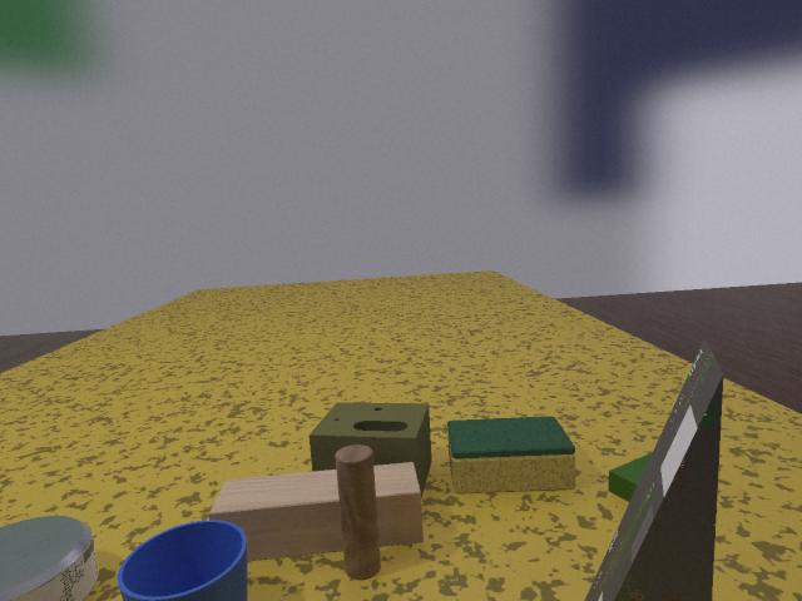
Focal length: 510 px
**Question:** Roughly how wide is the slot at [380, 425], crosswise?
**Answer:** 0.019 metres

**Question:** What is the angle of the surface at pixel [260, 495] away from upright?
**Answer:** 90 degrees

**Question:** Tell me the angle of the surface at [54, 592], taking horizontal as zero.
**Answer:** 90 degrees

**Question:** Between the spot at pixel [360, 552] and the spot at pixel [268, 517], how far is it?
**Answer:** 0.066 metres

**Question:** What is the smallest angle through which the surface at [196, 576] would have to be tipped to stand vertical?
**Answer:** 5 degrees

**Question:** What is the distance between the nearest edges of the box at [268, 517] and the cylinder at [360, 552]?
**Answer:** 0.007 metres

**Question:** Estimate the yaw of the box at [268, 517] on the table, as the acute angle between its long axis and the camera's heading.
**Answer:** 86 degrees

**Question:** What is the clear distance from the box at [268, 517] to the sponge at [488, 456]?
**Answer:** 0.034 metres

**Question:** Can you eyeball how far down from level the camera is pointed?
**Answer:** 10 degrees

